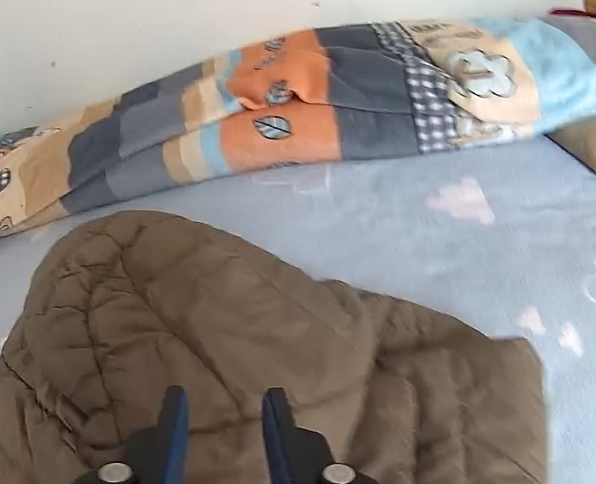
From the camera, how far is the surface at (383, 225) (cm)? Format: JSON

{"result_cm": 47.2}

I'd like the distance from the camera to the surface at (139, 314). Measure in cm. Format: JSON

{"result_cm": 23.4}

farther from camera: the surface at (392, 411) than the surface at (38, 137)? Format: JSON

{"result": false}

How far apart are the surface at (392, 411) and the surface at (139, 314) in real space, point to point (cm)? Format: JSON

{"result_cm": 16.9}

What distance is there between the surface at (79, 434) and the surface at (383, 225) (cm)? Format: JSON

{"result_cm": 39.2}

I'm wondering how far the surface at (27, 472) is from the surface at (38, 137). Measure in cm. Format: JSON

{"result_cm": 75.8}

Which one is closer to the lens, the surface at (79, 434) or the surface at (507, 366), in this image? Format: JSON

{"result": "surface at (79, 434)"}

